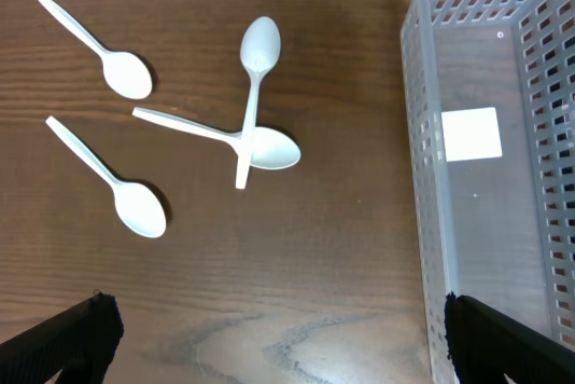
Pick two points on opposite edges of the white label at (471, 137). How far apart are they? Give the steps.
Physical size ≈ 4.6 cm
Endpoints: (469, 109), (474, 159)
Size in the image = sqrt((474 - 469)^2 + (159 - 109)^2) = 50 px
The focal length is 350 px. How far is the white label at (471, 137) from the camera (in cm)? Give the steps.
Depth = focal length * physical size / size in the image = 350 * 4.6 / 50 = 32.2 cm
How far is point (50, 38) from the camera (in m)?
0.35
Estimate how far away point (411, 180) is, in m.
0.31
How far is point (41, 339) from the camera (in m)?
0.07
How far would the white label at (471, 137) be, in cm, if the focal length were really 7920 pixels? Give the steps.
Depth = focal length * physical size / size in the image = 7920 * 4.6 / 50 = 728.6 cm
